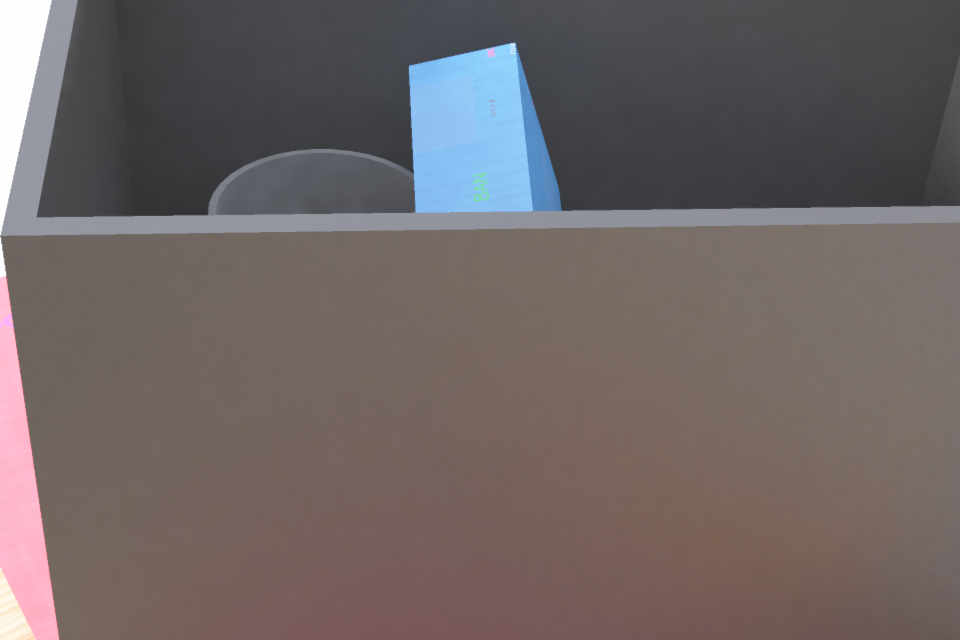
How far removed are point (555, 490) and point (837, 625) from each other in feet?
0.406

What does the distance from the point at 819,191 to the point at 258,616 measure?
0.360 metres

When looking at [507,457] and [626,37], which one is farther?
[626,37]

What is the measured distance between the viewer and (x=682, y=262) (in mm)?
460

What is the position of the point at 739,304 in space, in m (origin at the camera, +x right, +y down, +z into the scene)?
(0.075, -0.004, 0.472)

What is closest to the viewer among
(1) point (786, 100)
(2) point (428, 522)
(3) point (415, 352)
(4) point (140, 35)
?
(3) point (415, 352)

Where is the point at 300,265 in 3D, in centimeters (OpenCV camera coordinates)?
(-4.9, -1.5, 44.7)

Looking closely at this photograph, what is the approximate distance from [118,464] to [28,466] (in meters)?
0.213

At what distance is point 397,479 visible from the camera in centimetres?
49.9

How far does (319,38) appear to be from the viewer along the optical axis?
68.5 centimetres

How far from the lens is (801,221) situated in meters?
0.458

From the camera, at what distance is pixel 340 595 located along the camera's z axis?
52.7cm

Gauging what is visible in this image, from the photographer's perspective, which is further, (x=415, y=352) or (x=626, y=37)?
(x=626, y=37)

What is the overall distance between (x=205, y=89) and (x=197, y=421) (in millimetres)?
254

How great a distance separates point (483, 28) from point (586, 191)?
9.7 cm

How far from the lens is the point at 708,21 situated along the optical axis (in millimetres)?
700

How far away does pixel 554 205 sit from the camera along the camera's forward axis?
0.669 m

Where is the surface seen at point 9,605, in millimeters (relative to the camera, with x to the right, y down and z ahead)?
(-178, 108, 622)

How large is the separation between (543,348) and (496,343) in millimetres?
14

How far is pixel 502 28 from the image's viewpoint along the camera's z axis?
69.1 cm

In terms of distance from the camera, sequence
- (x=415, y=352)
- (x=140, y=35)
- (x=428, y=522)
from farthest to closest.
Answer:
(x=140, y=35)
(x=428, y=522)
(x=415, y=352)

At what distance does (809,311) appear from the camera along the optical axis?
0.476 m
